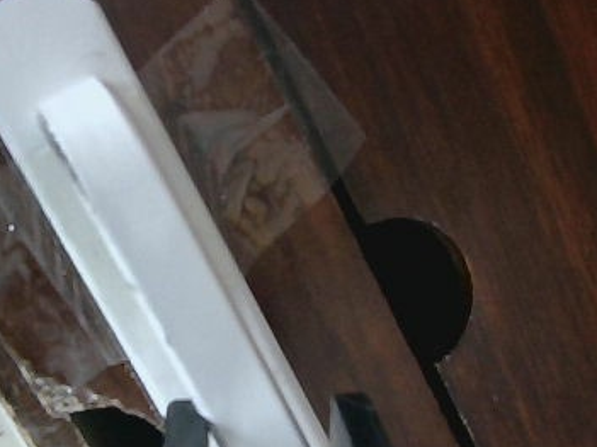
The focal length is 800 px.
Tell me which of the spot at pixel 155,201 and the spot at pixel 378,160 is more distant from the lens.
I think the spot at pixel 378,160.
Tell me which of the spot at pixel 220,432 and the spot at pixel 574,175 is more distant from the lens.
I think the spot at pixel 574,175.
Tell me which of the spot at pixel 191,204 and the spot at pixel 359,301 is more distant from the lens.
I think the spot at pixel 359,301.
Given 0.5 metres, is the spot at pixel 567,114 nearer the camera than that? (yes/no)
yes
